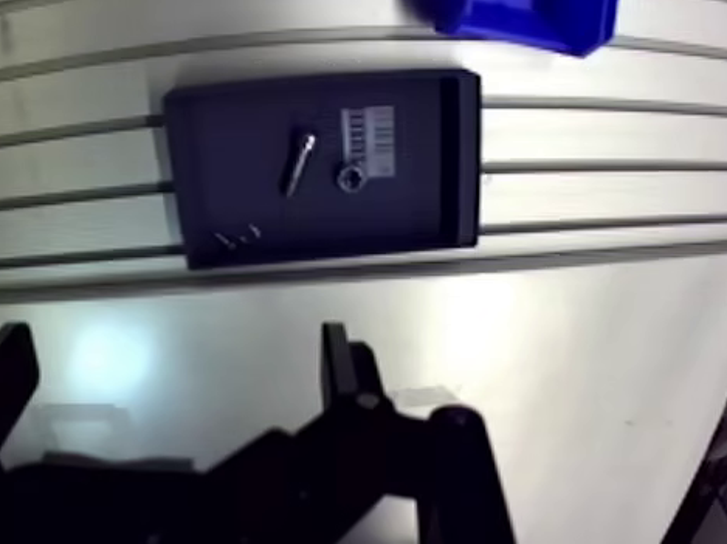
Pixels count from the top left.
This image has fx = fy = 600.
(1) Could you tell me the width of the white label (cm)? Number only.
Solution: 3.6
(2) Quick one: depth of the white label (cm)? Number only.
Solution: 39.8
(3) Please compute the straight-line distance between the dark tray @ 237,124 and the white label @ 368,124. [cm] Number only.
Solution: 8.9
